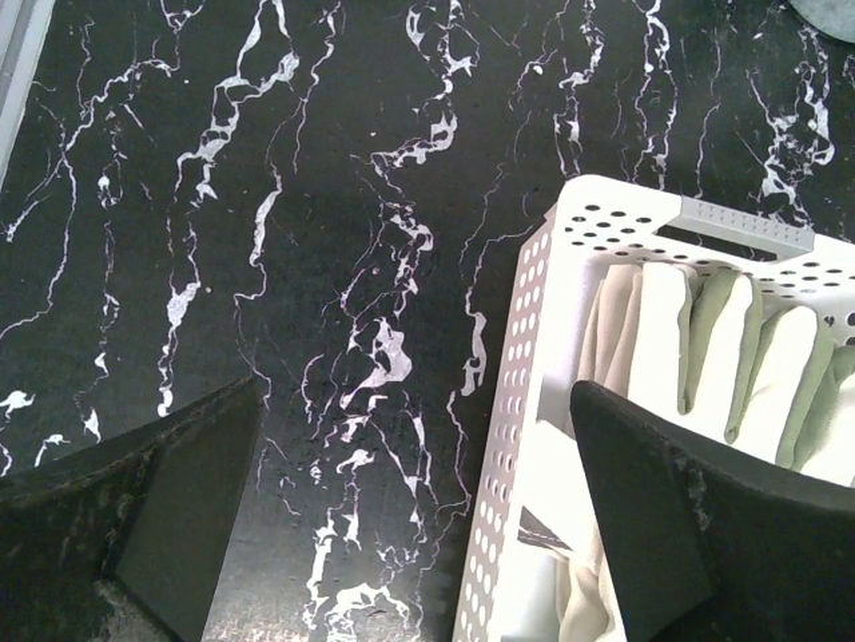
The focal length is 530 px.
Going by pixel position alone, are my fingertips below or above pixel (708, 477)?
Above
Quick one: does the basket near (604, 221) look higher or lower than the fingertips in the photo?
Higher
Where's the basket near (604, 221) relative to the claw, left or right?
Right
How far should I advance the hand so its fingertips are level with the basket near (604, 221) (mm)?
146 millimeters
